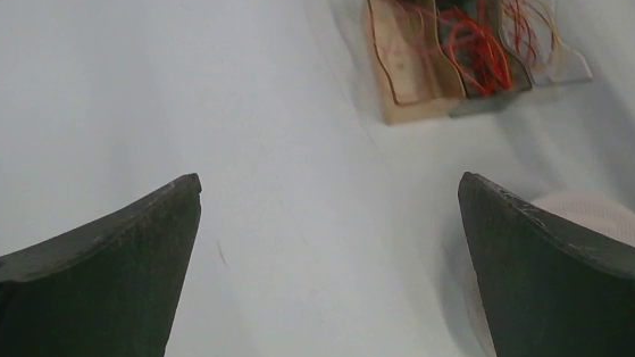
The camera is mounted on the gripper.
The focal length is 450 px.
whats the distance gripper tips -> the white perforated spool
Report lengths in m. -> approximately 0.409 meters
